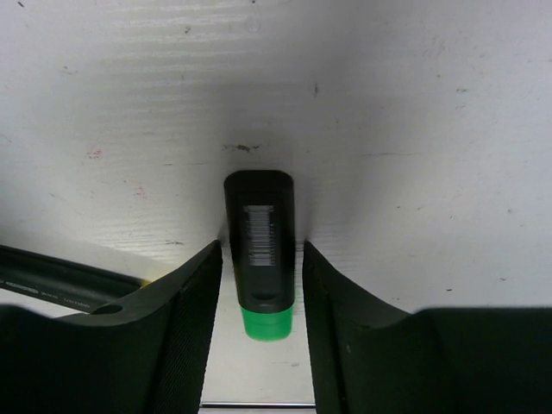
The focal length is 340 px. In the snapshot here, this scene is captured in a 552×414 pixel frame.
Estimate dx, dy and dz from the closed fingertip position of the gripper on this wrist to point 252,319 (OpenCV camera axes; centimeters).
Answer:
(-0.5, 3.5, 1.3)

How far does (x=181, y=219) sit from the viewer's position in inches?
5.47

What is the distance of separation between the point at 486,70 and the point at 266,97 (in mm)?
61

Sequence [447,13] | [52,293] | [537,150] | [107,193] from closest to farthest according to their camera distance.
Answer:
[447,13], [537,150], [107,193], [52,293]

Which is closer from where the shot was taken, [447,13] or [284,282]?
[447,13]

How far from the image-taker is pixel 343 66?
0.091 meters

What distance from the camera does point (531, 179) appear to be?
4.59 inches

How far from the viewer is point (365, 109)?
0.100 m

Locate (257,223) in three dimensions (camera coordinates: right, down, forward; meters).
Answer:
(-0.007, 0.004, 0.125)

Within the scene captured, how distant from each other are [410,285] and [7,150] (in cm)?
17.8

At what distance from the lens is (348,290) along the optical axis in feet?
0.304

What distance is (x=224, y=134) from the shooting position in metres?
0.109

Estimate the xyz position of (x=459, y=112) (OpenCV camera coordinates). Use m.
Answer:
(0.054, -0.030, 0.100)

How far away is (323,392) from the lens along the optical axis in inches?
3.47

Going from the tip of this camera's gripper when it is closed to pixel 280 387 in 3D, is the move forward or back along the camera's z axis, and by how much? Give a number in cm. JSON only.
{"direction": "forward", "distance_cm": 14.2}

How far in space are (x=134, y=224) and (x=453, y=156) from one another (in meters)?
0.125

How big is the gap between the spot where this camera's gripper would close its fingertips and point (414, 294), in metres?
0.085

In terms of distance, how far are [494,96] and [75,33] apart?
0.381 ft

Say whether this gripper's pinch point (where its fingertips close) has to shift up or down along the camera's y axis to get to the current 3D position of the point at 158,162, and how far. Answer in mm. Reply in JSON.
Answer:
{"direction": "up", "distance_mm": 34}

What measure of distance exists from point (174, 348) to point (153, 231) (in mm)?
73

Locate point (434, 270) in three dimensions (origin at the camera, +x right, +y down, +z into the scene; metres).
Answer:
(0.074, 0.027, 0.157)

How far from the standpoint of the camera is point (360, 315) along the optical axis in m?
0.073

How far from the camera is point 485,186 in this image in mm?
120

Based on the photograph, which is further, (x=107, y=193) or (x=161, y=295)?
(x=107, y=193)

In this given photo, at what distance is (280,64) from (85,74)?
5.6 cm

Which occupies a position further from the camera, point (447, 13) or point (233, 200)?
point (233, 200)

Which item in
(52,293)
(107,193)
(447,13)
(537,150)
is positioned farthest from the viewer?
(52,293)
